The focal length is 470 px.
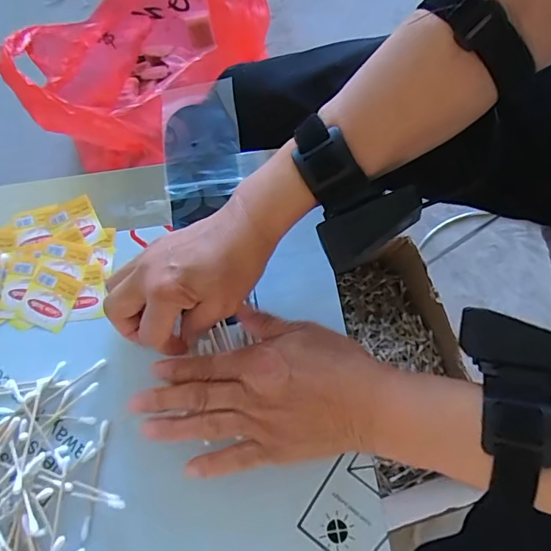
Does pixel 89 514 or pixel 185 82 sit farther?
pixel 185 82

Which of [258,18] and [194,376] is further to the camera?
[258,18]

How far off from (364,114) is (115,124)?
462 mm

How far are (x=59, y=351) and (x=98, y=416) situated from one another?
0.189 ft

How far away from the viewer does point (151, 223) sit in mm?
390

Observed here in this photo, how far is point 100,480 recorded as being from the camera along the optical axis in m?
0.347

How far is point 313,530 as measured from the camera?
348 mm

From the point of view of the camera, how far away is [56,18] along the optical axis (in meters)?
0.999

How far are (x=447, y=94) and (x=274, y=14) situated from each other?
0.817 m

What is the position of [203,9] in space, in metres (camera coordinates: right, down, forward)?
(-0.142, -0.525, 0.865)

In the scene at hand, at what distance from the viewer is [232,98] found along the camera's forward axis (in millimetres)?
398

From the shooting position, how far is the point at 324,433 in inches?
12.58

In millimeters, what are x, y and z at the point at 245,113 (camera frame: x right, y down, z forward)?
(-27, -144, 398)

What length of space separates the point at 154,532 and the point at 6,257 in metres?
0.236

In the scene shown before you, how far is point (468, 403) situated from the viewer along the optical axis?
0.292 meters

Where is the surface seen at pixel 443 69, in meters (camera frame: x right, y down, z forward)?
(0.100, -0.123, 0.270)

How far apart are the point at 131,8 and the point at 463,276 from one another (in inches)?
30.13

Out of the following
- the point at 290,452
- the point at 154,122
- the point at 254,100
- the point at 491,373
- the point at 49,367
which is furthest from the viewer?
the point at 154,122

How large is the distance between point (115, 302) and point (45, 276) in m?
0.088

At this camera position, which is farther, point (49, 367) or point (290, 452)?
point (49, 367)

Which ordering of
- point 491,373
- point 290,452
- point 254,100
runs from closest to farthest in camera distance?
point 491,373 < point 290,452 < point 254,100

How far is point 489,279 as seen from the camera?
0.856m

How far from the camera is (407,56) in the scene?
272 mm
